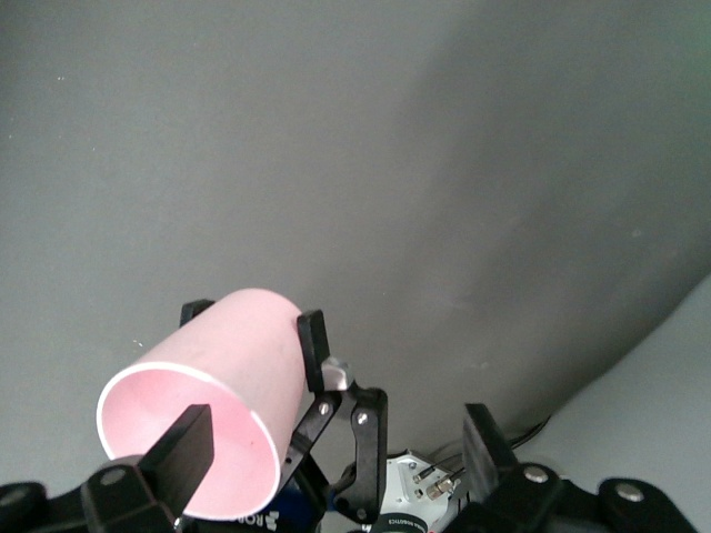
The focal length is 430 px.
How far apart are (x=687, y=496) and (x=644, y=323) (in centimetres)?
26.0

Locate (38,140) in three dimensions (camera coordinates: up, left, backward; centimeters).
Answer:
(15.6, 39.1, -52.0)

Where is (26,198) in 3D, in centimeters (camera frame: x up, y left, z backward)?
(9.2, 43.5, -55.7)

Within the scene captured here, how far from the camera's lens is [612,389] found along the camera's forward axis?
2.471 ft

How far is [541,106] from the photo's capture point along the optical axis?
0.53 m

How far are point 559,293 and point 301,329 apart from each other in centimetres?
58.2

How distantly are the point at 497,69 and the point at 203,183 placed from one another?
1.287ft

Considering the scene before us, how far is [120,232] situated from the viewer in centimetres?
58.9

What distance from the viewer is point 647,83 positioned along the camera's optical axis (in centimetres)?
52.8

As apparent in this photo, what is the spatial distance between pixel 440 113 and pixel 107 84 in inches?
15.58

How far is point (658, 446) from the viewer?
2.165 ft

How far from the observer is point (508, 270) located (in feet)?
2.15

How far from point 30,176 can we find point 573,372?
896 mm

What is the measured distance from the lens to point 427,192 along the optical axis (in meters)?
0.59

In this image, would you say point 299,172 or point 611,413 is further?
point 611,413

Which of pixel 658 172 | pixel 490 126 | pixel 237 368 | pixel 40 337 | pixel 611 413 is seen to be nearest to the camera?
pixel 237 368

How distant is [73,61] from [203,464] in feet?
1.72

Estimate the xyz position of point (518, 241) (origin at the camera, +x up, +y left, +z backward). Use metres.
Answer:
(0.039, -0.235, -0.631)

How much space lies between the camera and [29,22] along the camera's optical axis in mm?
458

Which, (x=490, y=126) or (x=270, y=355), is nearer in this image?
(x=270, y=355)

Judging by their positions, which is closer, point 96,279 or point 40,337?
point 96,279

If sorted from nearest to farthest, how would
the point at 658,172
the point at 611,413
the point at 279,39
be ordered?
the point at 279,39
the point at 658,172
the point at 611,413

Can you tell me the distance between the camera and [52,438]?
2.601 ft
